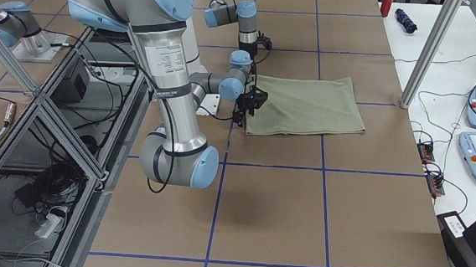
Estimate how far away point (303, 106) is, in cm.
144.4
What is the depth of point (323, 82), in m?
1.51
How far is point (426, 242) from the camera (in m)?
1.06
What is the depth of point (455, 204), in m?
1.26
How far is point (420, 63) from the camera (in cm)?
125.0
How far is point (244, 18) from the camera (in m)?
1.24
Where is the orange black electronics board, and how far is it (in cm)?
(435, 180), 127.9 cm
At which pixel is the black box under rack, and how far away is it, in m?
(71, 89), 2.421 m
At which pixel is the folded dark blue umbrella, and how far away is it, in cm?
(401, 17), 202.9 cm
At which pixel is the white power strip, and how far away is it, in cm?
(51, 221), 184.8 cm
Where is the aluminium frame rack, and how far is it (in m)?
(59, 168), 2.063 m
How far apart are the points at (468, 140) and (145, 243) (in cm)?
144.5
